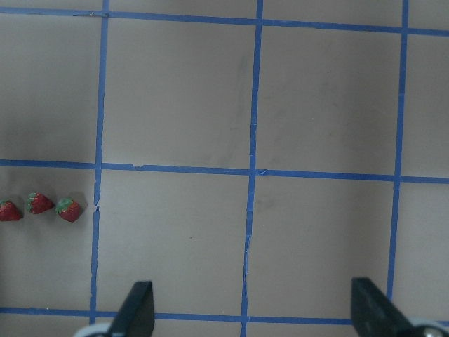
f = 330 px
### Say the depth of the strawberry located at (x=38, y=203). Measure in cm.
roughly 48.6 cm

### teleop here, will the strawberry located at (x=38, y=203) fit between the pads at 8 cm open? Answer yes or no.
yes

